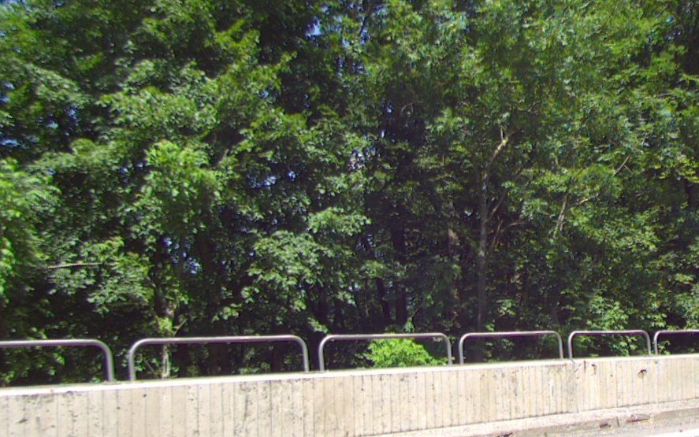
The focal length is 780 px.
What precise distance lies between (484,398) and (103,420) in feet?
14.9

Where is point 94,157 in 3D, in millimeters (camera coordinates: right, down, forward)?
(-4354, -971, 14434)

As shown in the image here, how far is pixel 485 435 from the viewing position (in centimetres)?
860

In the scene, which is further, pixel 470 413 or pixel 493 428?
pixel 470 413

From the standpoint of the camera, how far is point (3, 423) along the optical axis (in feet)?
22.2

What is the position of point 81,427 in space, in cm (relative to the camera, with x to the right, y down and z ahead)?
(-232, 177, 706)

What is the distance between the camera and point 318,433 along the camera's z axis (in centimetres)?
828

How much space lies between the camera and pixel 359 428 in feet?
28.0

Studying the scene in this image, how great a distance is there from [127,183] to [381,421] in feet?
30.1

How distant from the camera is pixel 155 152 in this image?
40.9ft

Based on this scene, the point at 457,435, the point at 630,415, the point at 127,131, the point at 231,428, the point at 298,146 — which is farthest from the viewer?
the point at 298,146

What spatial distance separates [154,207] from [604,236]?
47.0 feet

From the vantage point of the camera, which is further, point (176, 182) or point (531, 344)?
point (531, 344)

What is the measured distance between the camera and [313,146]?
1533cm

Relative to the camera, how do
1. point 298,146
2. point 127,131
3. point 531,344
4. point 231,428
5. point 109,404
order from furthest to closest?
point 531,344 → point 298,146 → point 127,131 → point 231,428 → point 109,404

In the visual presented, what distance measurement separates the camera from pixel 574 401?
10428 millimetres

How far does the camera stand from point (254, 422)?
26.1 feet

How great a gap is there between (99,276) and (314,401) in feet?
22.6

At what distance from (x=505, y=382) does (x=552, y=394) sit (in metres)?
0.89

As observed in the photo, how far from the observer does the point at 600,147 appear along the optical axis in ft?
63.0

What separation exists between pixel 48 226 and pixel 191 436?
8.28 m

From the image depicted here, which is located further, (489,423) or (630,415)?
(630,415)

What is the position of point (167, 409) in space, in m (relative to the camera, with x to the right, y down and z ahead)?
(-1.69, 1.74, 7.47)
